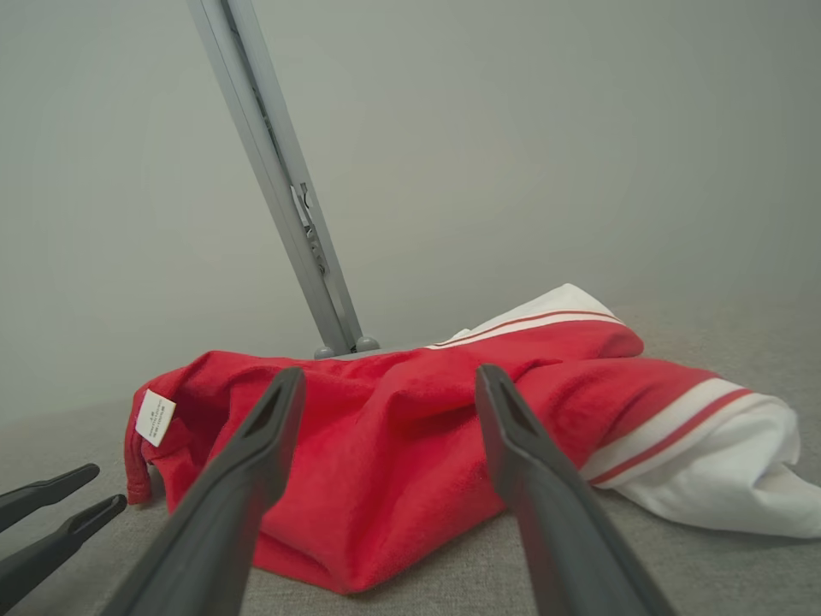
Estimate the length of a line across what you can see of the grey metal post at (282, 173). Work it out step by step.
Physical span ≈ 7.5 cm
Edges: (259, 183), (306, 164)
Span in pixels = sqrt((306 - 259)^2 + (183 - 164)^2) = 51 px
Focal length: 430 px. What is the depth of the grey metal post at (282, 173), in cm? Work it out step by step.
Depth = focal length * physical span / span in pixels = 430 * 7.5 / 51 = 63.2 cm
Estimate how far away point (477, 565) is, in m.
0.178
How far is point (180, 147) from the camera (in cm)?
59.7
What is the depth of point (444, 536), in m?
0.180
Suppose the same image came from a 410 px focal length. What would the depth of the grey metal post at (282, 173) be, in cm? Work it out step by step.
Depth = focal length * physical span / span in pixels = 410 * 7.5 / 51 = 60.3 cm
